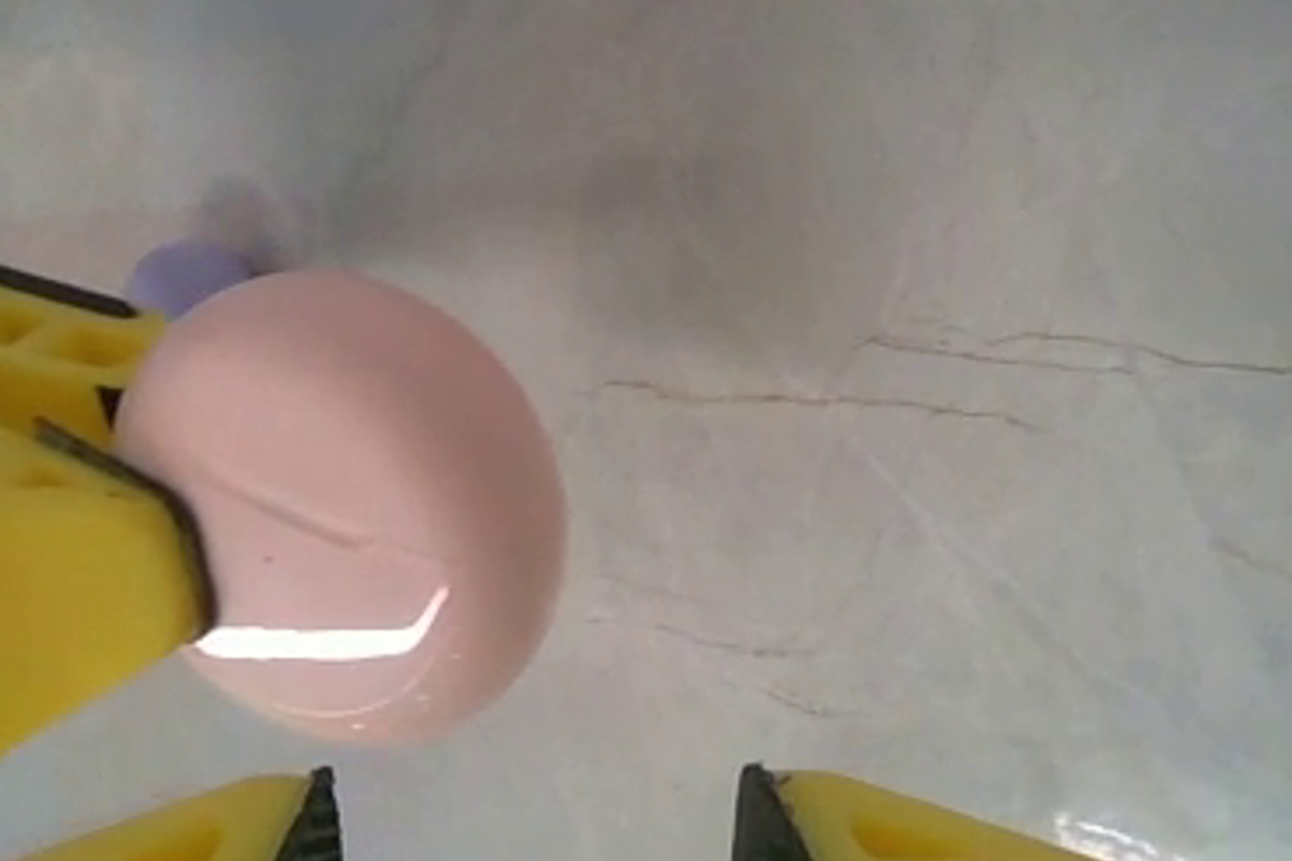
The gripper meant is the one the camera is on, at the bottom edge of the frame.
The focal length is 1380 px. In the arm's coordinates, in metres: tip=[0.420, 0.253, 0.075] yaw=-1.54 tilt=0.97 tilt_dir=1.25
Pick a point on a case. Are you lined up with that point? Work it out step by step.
Case: pixel (362, 533)
Spot straight below the gripper: (1078, 626)
Error right in the picture ≈ -0.039 m
Error up in the picture ≈ 0.010 m
Picture right, in the arm's axes = (cos(yaw), sin(yaw)) = (cos(-1.54), sin(-1.54)) = (0.031, -1.000)
Picture up, in the arm's axes = (-sin(yaw), cos(yaw)) = (1.000, 0.031)
Move = error right × picture right + error up × picture up = -0.039 × (0.031, -1.000) + 0.010 × (1.000, 0.031) = (0.009, 0.039) m
New position = tip + move = (0.420, 0.253) + (0.009, 0.039) = (0.429, 0.292) m
Length of the move = √(0.009² + 0.039²) = 0.040 m
Lined up (within 0.02 m)? 0.040 ≥ 0.02, so no
